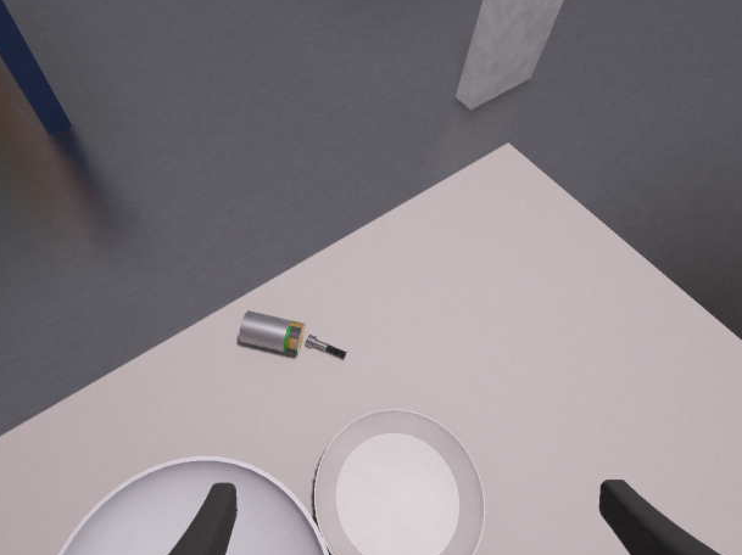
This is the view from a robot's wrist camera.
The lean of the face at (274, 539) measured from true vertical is 52°.
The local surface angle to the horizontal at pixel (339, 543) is 34°.
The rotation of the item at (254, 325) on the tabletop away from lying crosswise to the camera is 11°.
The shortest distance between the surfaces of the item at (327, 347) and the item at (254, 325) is 0.4 cm.
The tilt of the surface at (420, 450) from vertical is 90°.
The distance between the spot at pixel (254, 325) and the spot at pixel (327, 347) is 7.9 cm.
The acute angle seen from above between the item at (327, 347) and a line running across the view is 21°.
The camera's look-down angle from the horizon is 60°.
